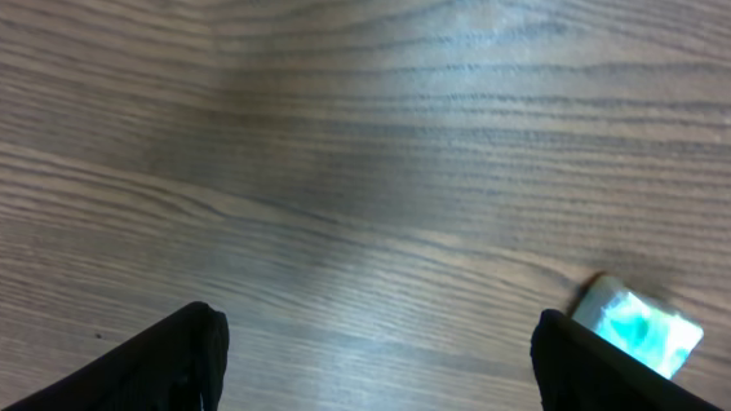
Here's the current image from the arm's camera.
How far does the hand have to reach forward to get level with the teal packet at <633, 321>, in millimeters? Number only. 91
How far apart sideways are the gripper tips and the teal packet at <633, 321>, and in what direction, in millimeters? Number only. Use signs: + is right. 135
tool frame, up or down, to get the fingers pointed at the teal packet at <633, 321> down
